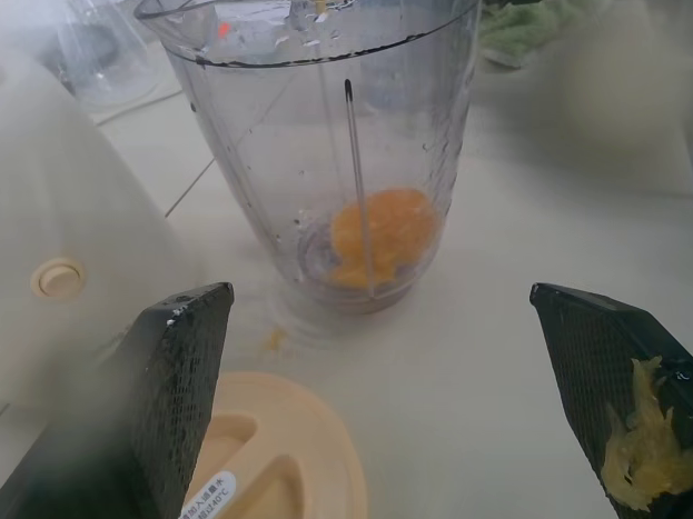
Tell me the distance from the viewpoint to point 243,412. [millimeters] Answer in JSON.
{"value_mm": 194}
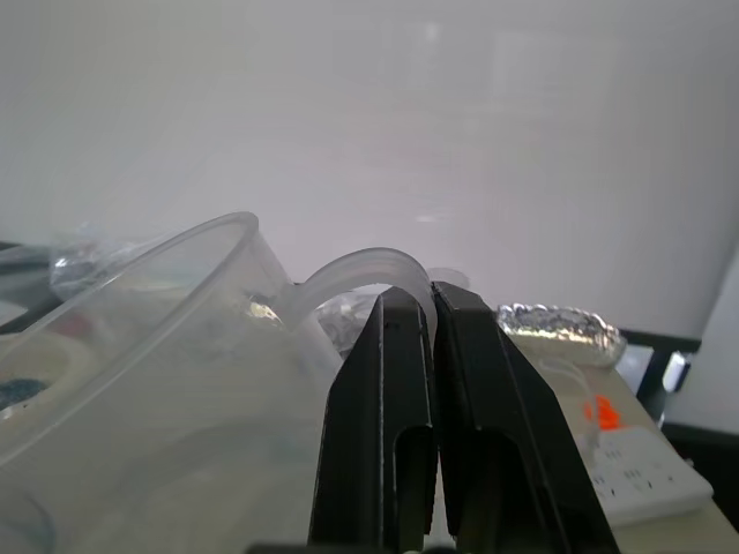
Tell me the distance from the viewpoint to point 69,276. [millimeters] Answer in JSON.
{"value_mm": 572}
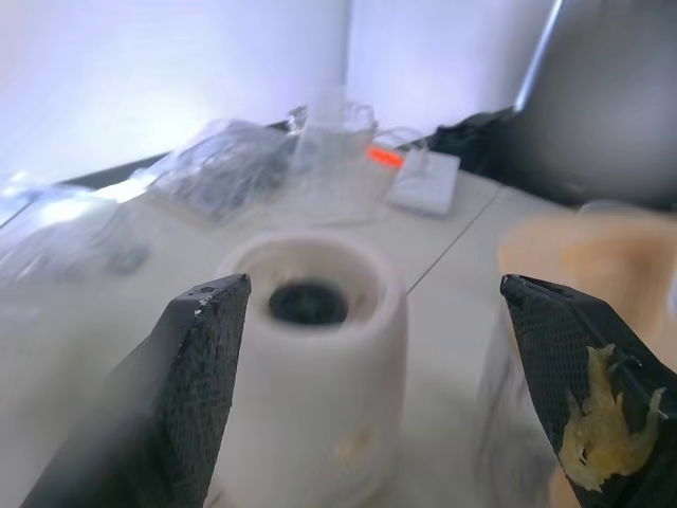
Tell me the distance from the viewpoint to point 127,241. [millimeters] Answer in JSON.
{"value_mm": 477}
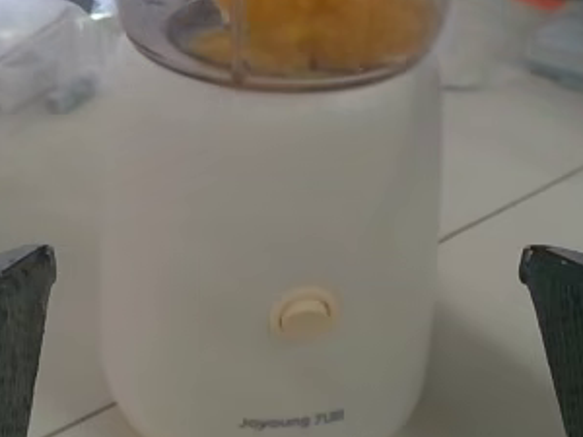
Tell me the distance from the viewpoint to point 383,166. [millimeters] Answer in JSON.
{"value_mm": 257}
